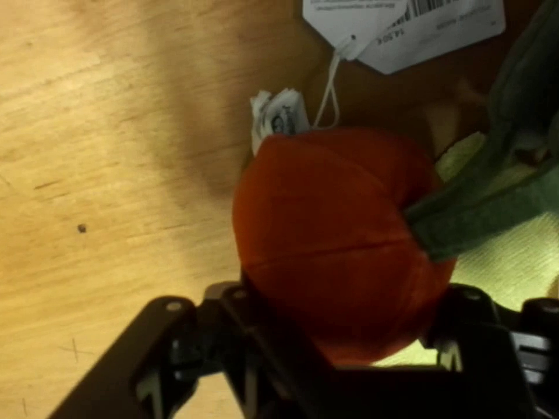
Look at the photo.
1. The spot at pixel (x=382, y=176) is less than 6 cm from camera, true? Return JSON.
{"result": false}
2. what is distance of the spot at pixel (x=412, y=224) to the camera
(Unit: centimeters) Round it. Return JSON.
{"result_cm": 13}
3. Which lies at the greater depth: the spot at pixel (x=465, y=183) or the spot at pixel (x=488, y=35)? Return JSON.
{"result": "spot at pixel (x=488, y=35)"}
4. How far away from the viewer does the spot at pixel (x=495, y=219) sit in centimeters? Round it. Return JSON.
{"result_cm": 11}
